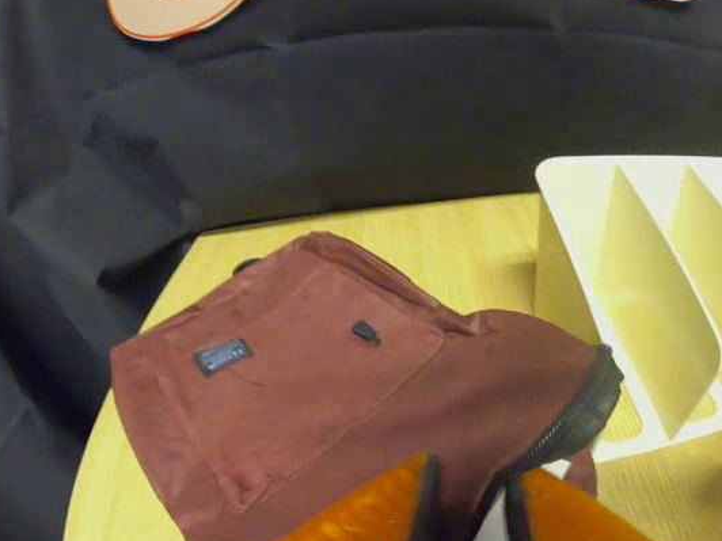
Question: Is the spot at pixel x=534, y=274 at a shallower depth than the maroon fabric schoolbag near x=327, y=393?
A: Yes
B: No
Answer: B: No

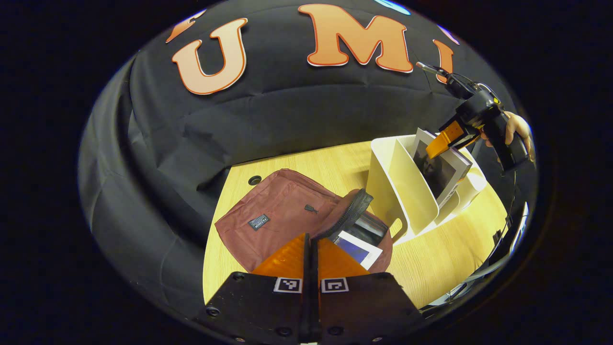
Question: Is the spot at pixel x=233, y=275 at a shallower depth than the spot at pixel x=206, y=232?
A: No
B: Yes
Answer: B: Yes

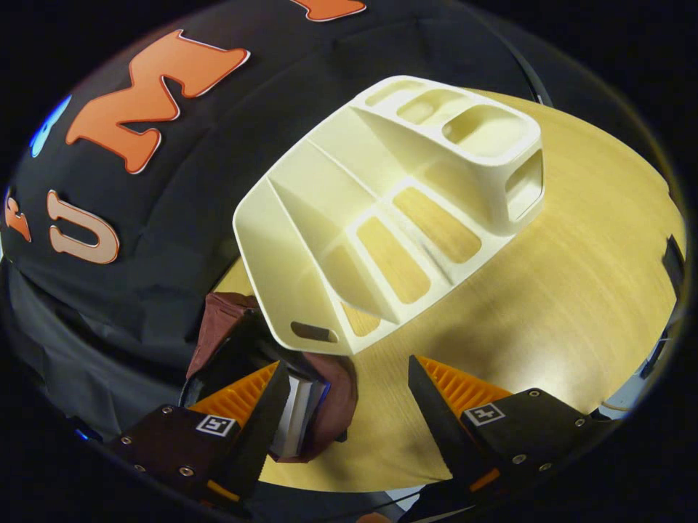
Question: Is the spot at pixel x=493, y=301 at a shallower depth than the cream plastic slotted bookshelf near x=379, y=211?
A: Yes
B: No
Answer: A: Yes

